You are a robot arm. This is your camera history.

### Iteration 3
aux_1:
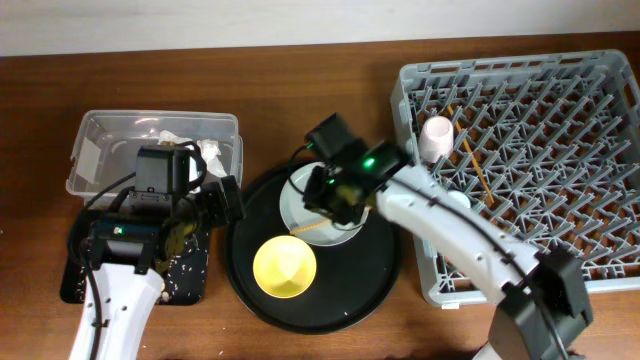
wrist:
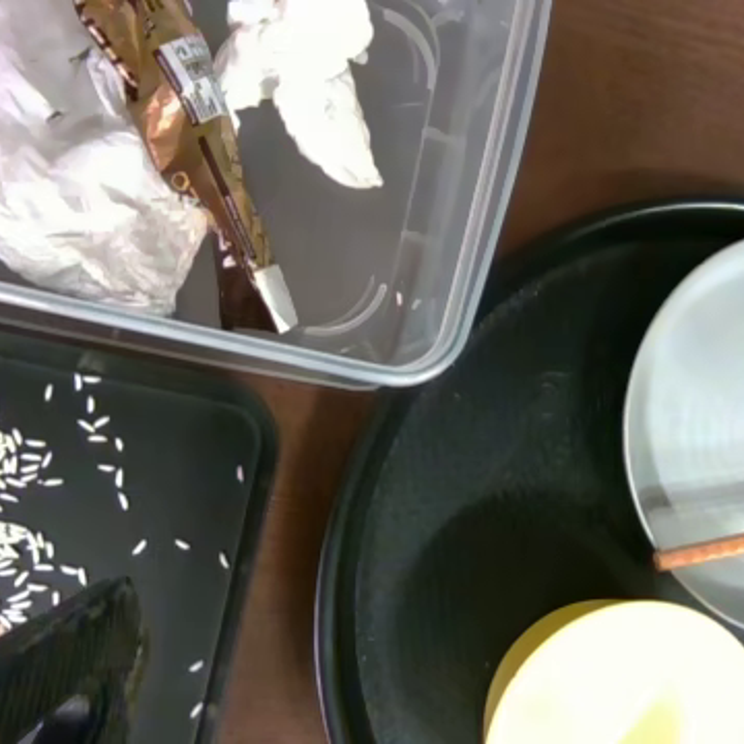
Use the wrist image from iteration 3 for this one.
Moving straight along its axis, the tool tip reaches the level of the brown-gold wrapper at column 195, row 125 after 7.1 in.
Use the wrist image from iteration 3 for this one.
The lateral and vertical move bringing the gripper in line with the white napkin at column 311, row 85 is 2.5 in left and 2.3 in up.

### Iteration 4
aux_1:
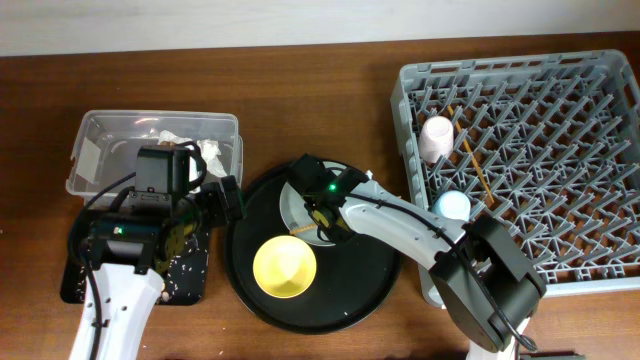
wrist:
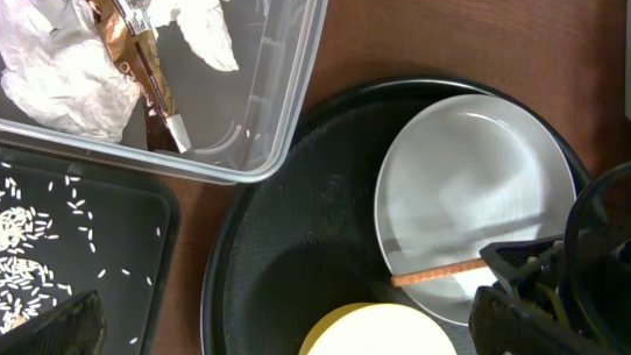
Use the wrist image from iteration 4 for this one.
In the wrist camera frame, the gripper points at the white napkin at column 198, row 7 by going up.
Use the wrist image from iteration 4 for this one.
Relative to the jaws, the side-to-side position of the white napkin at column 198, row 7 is 2.5 in left.
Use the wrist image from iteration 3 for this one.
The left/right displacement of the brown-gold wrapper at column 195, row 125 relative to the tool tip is 3.9 in left.
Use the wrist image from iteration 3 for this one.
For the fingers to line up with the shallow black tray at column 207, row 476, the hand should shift 4.2 in left.
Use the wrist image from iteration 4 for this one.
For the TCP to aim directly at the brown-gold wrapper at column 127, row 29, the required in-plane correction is 4.0 in left and 2.0 in up.
